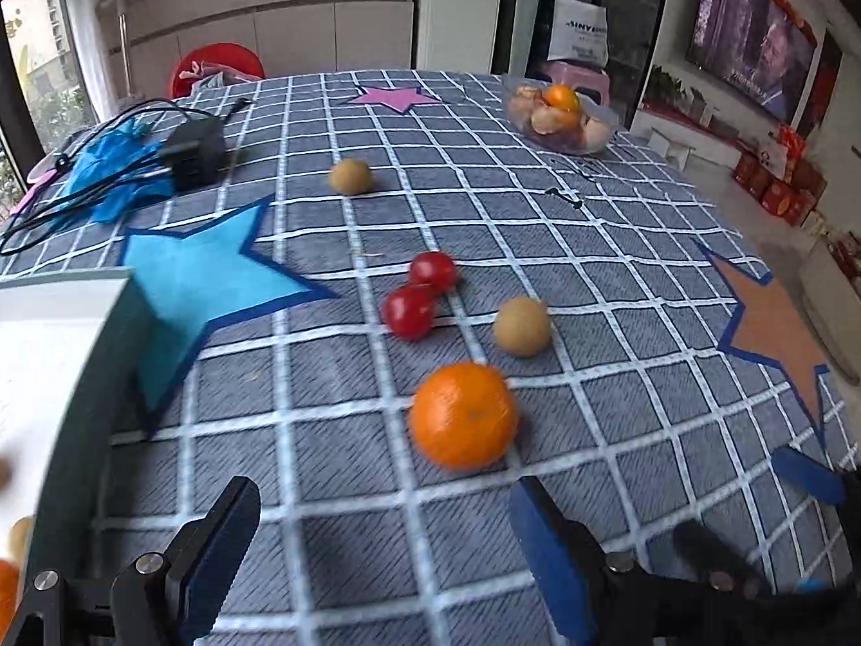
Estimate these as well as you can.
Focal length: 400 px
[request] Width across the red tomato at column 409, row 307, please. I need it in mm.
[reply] That'd be about 23 millimeters.
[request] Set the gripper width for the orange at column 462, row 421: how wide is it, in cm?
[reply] I'd estimate 4 centimeters.
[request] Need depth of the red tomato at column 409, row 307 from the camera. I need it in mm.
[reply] Looks like 164 millimeters.
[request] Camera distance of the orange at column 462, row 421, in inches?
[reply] 5 inches, roughly.
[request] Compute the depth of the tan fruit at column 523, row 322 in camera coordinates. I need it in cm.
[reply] About 16 centimeters from the camera.
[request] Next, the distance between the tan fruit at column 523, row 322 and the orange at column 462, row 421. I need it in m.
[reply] Around 0.06 meters, point to point.
